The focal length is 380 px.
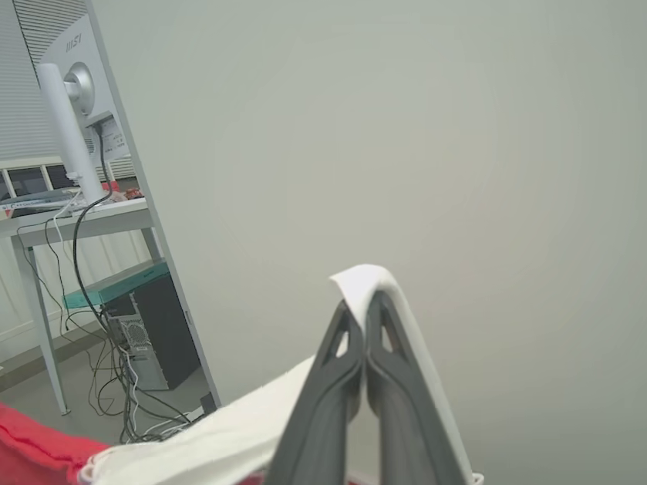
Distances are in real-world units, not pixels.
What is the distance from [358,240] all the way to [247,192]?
0.210 m

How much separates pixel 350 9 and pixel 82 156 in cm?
72.2

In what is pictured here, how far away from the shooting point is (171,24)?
2.056 ft

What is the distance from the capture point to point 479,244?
522 mm

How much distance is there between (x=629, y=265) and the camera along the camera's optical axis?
44.0 centimetres

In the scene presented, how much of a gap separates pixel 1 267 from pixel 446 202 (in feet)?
5.816

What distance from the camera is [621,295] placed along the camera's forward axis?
0.454m

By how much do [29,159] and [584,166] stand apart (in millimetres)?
1843

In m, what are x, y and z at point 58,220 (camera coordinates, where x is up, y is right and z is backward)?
(0.050, -0.605, -0.926)

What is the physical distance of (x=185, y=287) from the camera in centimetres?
81.1

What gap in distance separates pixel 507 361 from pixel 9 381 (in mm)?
1806

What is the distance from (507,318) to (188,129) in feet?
1.975

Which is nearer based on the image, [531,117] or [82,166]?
[531,117]

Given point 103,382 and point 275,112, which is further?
point 103,382

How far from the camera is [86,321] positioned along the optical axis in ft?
5.796

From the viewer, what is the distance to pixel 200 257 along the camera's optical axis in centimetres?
76.6

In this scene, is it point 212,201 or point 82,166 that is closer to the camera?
point 212,201

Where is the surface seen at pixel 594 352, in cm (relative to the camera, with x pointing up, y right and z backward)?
(-15.2, 37.1, -48.8)

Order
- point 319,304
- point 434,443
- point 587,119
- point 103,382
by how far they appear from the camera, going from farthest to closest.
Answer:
point 103,382 → point 319,304 → point 587,119 → point 434,443

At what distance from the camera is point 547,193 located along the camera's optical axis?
462mm

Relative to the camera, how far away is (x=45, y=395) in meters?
1.485

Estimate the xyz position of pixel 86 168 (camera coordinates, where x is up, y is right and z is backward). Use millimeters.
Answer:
(169, -536, -913)

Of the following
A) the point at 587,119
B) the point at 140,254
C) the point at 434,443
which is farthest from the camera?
the point at 140,254
